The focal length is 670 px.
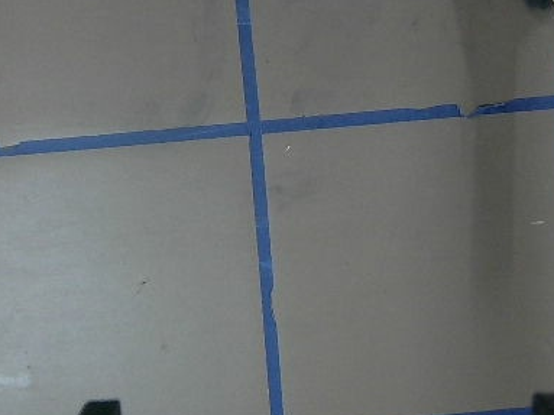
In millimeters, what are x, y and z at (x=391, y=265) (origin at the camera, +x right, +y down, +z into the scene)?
(87, 44, 515)

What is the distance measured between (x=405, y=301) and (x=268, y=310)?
106mm

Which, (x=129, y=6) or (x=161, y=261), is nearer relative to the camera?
(x=129, y=6)

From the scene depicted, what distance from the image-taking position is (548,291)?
0.520 meters

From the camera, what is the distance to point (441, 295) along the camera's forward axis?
0.519 meters

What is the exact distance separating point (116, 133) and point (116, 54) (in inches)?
2.30

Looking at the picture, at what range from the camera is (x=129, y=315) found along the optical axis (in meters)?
0.518

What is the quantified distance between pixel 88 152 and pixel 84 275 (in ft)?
0.308

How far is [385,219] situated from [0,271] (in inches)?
11.57

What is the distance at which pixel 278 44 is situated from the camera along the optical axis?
48.7 centimetres

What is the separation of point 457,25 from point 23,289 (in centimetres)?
38.2

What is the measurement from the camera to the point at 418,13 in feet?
1.590

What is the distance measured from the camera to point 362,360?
20.72 inches

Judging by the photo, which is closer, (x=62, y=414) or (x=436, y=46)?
(x=436, y=46)

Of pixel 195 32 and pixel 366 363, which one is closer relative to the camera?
pixel 195 32

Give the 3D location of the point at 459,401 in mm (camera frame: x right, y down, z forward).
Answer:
(143, 151, 533)

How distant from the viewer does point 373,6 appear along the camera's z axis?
1.586 ft

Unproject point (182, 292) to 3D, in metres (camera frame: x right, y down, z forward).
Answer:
(-0.072, 0.065, 0.516)

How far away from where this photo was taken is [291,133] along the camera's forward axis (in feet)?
1.632

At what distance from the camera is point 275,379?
1.731 feet

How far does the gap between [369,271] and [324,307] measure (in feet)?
0.145
